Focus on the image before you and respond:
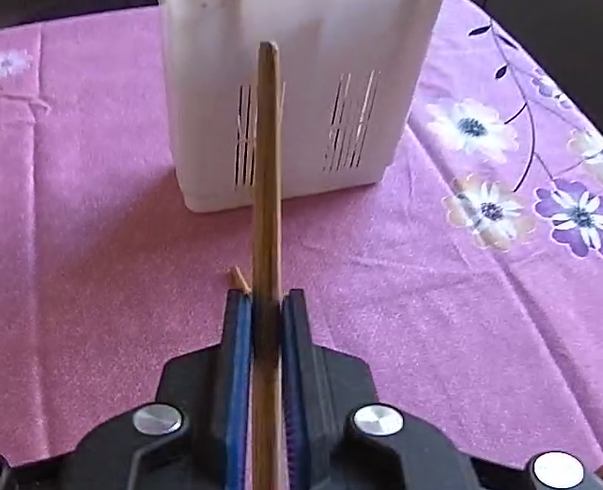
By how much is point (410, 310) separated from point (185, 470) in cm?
25.1

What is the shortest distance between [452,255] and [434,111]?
137 mm

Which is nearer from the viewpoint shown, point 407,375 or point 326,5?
point 326,5

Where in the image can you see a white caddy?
[303,78]

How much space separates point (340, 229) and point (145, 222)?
11.6 centimetres

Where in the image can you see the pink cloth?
[43, 229]

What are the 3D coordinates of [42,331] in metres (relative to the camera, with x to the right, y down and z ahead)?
(-0.134, 0.049, 0.281)

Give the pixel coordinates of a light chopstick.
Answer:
(266, 210)

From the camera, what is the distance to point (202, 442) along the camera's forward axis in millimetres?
81

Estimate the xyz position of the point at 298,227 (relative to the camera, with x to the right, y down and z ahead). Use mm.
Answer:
(-2, -11, 345)

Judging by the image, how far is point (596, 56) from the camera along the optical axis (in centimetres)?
72.1

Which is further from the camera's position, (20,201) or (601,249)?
(601,249)

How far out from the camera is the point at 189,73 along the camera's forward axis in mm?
255

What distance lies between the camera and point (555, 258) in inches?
13.76

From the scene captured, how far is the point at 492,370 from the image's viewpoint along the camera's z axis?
29.8cm

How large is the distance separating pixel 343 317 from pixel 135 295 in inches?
4.41

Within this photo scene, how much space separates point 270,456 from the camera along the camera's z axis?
12.3 centimetres

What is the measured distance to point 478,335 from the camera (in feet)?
1.019

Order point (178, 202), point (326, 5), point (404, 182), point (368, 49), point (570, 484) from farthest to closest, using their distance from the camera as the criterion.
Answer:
1. point (404, 182)
2. point (178, 202)
3. point (368, 49)
4. point (326, 5)
5. point (570, 484)

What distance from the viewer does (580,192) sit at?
0.392 m
